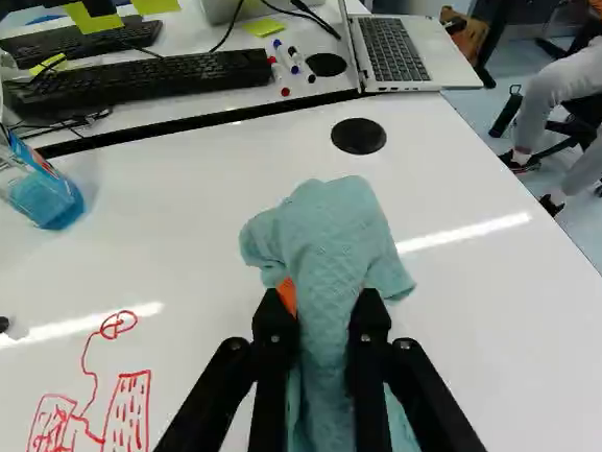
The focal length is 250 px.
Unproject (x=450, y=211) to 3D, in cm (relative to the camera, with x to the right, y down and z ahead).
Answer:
(20.0, -2.0, 32.3)

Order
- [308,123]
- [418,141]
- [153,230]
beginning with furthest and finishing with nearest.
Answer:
[308,123] > [418,141] > [153,230]

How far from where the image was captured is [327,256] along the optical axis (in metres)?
0.12

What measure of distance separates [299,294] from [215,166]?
32.1 cm

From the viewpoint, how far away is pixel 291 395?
111 mm

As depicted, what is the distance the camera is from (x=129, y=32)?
602 mm

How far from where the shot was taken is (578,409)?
19.5cm

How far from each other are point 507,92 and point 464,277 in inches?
87.04

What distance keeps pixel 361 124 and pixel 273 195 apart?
0.20 meters

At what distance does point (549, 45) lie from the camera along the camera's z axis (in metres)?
1.99

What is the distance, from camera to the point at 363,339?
0.12 metres

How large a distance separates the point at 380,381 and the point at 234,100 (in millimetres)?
500

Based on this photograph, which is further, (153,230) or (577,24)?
(577,24)

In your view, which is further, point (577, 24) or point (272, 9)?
point (577, 24)

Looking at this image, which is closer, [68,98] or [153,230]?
[153,230]

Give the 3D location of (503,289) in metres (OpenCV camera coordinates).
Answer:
(0.228, 0.071, 0.262)

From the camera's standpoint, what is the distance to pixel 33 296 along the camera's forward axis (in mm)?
294

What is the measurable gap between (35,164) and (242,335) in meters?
0.31

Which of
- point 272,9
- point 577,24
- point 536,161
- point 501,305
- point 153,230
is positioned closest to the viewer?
point 501,305

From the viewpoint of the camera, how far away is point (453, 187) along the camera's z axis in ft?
1.13

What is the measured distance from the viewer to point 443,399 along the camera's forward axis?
0.09 meters

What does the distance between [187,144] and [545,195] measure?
1574mm

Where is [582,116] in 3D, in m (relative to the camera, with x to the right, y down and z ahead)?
(1.381, -0.541, 1.122)
